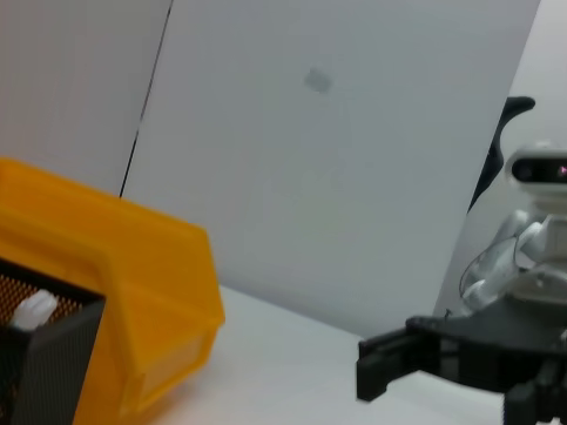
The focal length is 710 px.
How much farther into the scene does the spot at (223,54) lie than the yellow bin located at (122,299) in metres? Answer: 0.430 meters
How much farther into the scene does the spot at (342,298) lie than the spot at (58,140) in metres? Answer: 0.143 meters
How much farther into the scene does the spot at (416,79) lie than the spot at (155,289) in metres? Answer: 0.267 meters
How much farther into the scene does the spot at (324,9) lie than the spot at (221,312) in metres? Answer: 0.282 meters
Quick check: how far is the yellow bin located at (122,299) from the spot at (223,54) in metres? Answer: 0.490 meters
What's the 3D distance the spot at (221,312) to the spot at (155,289) in metres? Answer: 0.054 meters
The spot at (58,140) from the spot at (342,298), distance in metres? Answer: 0.368 meters
I'm wondering how far the spot at (416,79) is from the spot at (324,9). I need it in metres. Answer: 0.129 meters
